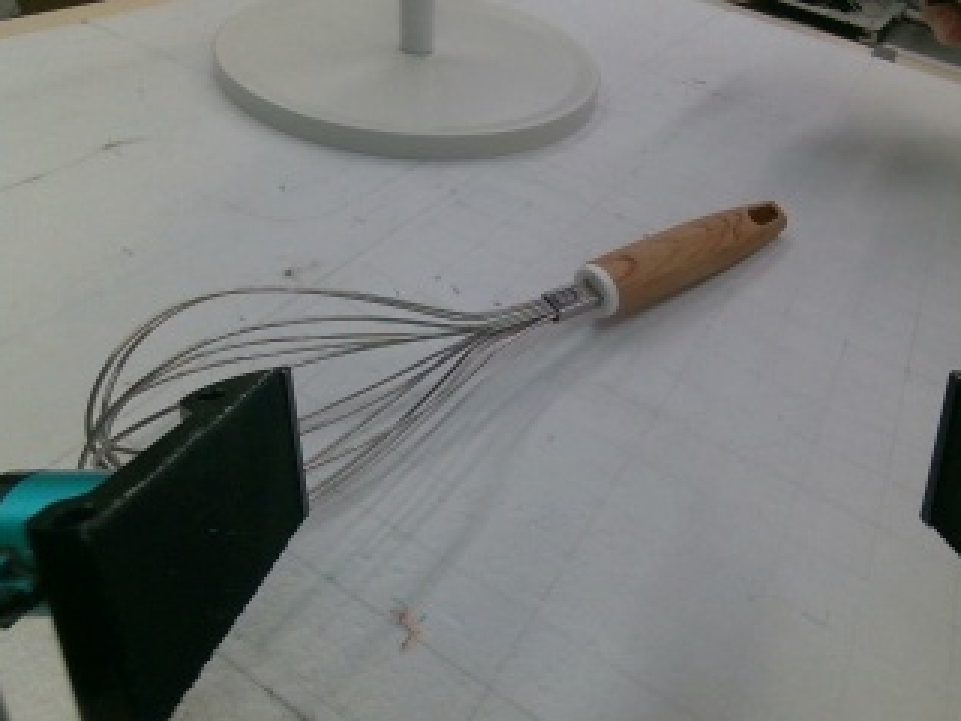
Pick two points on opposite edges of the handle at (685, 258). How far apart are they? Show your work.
Actual size ≈ 2.1 cm
Endpoints: (673, 231), (695, 280)
Apparent size = √((695 − 673)² + (280 − 231)²) = 54 px
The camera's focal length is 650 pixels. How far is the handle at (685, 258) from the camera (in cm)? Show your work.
Distance from the camera = focal length × actual size ÷ apparent size = 650 × 2.1 ÷ 54 = 25.3 cm
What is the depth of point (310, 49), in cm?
34.9
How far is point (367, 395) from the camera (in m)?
0.198
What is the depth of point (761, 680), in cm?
15.3
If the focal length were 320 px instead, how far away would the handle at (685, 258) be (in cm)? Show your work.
Distance from the camera = focal length × actual size ÷ apparent size = 320 × 2.1 ÷ 54 = 12.4 cm
